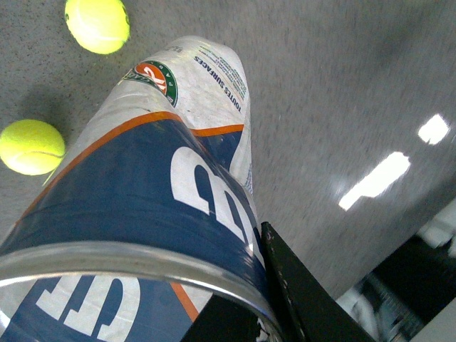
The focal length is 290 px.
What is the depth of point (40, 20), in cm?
34.3
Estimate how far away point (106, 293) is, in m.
0.119
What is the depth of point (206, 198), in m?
0.074
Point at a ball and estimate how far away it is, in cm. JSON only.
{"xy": [32, 145], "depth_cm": 31.1}
